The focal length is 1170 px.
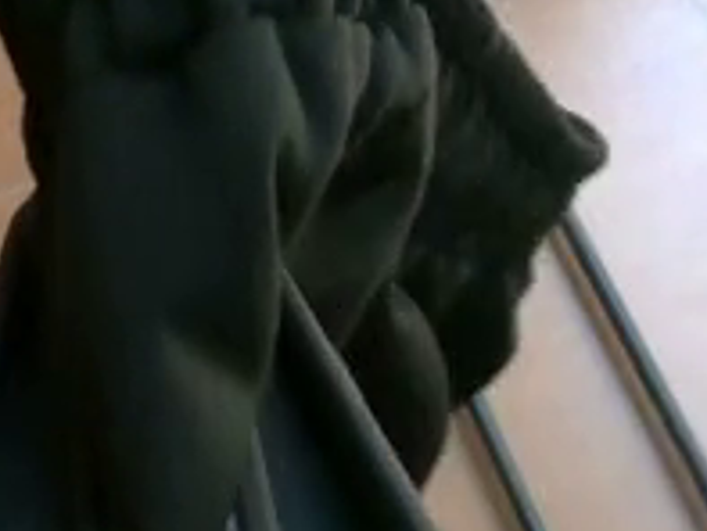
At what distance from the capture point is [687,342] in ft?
4.341

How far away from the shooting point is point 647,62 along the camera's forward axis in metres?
1.396

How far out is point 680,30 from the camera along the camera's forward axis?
140.6 cm

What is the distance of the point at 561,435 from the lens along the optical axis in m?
1.296

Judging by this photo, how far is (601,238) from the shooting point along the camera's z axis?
53.03 inches
